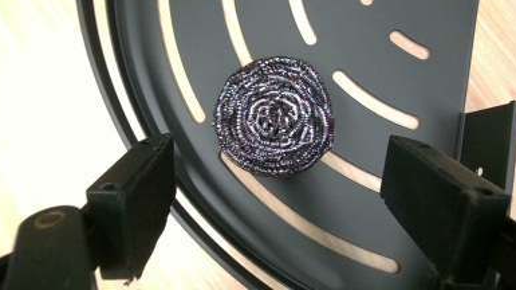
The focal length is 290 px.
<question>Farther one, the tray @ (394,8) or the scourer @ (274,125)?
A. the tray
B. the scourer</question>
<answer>A</answer>
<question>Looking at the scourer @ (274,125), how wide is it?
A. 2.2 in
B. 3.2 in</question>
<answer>A</answer>
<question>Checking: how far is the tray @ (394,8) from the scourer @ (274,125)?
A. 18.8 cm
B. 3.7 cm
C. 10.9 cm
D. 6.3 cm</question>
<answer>C</answer>
